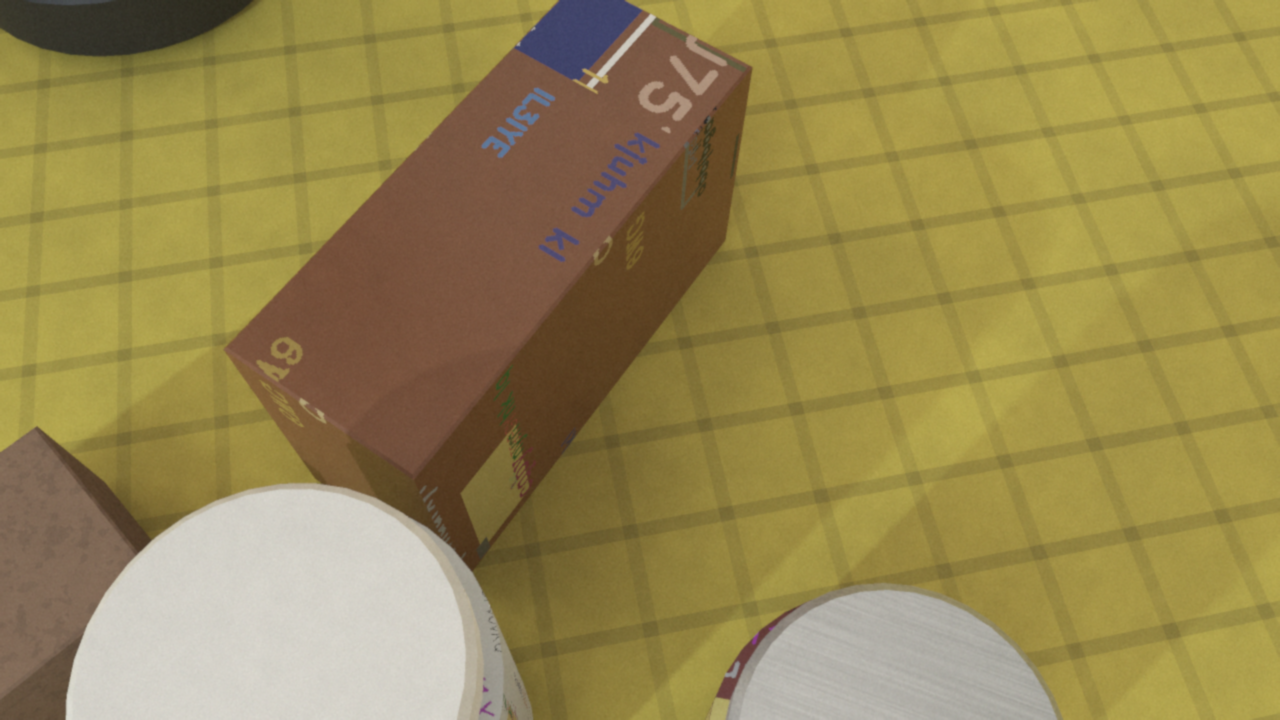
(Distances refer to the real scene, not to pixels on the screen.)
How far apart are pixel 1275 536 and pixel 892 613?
0.194 m

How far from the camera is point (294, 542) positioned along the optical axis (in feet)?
0.719

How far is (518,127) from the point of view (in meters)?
0.301

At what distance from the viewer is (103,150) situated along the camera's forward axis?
408 millimetres

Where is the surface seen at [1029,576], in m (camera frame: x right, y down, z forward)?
(0.121, 0.067, 0.342)

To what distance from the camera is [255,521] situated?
0.221m

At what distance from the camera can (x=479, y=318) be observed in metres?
0.274

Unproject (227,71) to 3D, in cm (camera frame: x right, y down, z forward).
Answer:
(-16.0, -11.2, 42.6)

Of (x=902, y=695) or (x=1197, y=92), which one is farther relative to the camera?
(x=1197, y=92)

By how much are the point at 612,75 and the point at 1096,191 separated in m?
0.203

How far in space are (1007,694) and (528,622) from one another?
15.7 centimetres

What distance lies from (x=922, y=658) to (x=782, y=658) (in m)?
0.028

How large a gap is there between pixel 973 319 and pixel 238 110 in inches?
11.12

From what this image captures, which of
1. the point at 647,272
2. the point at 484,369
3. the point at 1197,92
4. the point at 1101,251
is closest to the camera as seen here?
the point at 484,369

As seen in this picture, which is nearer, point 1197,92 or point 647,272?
point 647,272

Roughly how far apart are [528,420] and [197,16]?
0.233 meters

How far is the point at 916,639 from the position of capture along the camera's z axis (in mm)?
223

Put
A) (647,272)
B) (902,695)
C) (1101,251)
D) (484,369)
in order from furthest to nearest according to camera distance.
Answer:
(1101,251)
(647,272)
(484,369)
(902,695)

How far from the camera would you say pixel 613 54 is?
313 mm

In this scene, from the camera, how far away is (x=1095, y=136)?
16.48 inches

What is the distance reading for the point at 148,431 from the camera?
358 millimetres

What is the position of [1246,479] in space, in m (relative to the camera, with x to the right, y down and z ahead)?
(0.197, 0.039, 0.357)
